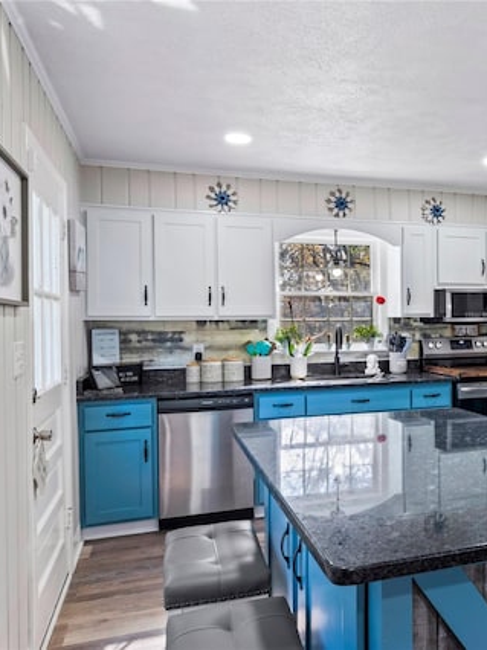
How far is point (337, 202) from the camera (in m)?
4.281
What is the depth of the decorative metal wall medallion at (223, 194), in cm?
398.4
